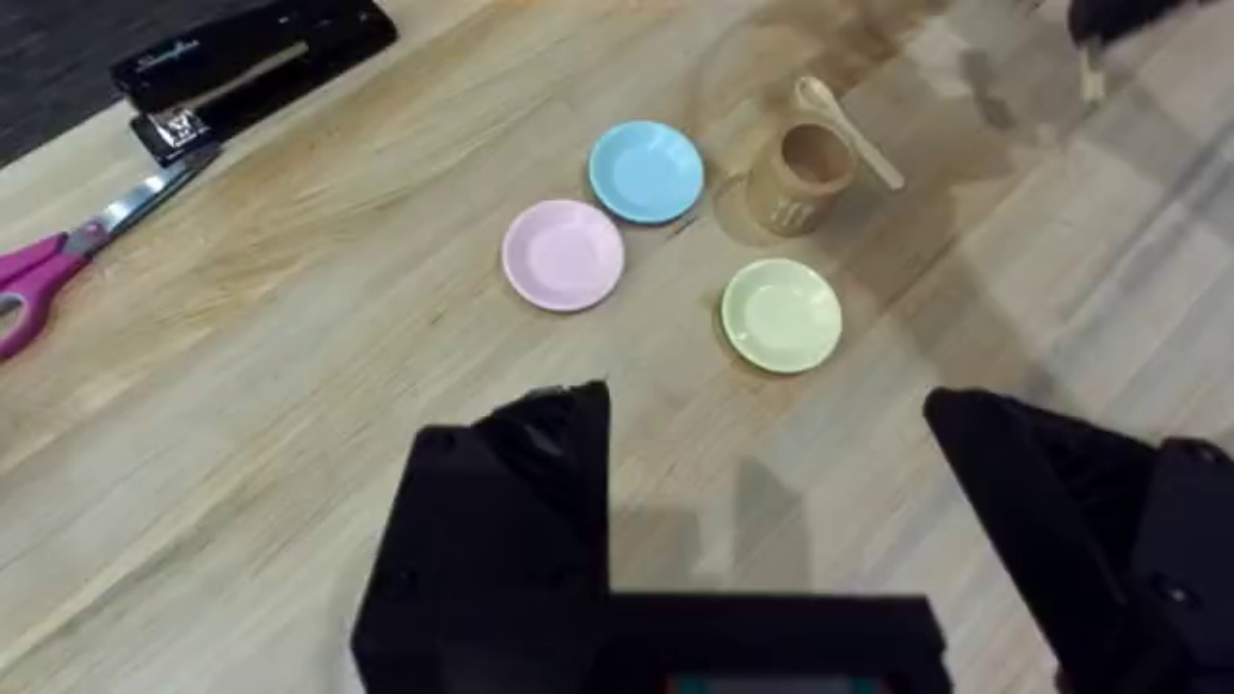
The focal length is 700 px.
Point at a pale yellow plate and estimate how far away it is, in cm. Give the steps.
Location: (783, 315)
Edges: (720, 316), (841, 316)
Span in pixels = 841 - 720 = 121 px
True span ≈ 8.1 cm
Distance = focal length * true span / span in pixels = 700 * 8.1 / 121 = 46.9 cm
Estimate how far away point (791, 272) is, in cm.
47.1
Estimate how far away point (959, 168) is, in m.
0.519
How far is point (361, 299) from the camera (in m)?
0.446
